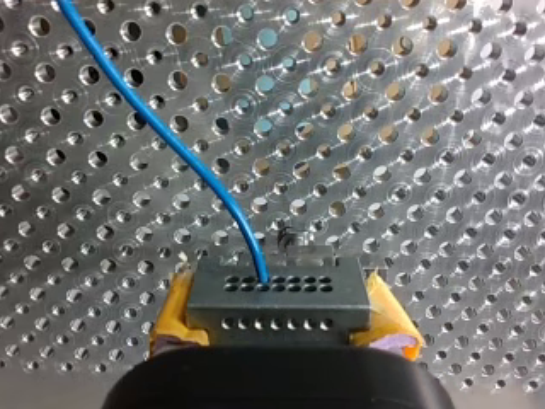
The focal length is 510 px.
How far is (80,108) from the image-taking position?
24.4 centimetres

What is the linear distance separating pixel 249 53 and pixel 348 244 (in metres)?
0.110

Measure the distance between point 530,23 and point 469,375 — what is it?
0.655 feet

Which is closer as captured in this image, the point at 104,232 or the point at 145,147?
the point at 145,147

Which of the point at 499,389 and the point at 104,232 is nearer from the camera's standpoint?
the point at 104,232

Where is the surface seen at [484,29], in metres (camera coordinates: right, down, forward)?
(0.094, -0.077, 0.230)

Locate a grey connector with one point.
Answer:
(278,295)

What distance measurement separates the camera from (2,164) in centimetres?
25.4

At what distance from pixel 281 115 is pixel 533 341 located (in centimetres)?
20.2

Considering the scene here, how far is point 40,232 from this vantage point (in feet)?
0.883

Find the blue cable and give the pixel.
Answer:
(171, 140)

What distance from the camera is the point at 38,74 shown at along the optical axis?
9.36 inches

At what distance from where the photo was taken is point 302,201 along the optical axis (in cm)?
26.3

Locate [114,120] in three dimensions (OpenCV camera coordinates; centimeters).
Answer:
(-7.5, -4.0, 24.6)

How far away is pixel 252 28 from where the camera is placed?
0.754 feet

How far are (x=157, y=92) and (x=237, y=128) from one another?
0.133ft

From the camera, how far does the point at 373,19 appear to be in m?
0.228

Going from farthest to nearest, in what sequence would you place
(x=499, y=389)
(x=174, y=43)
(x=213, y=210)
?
(x=499, y=389), (x=213, y=210), (x=174, y=43)

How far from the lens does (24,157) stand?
0.831ft
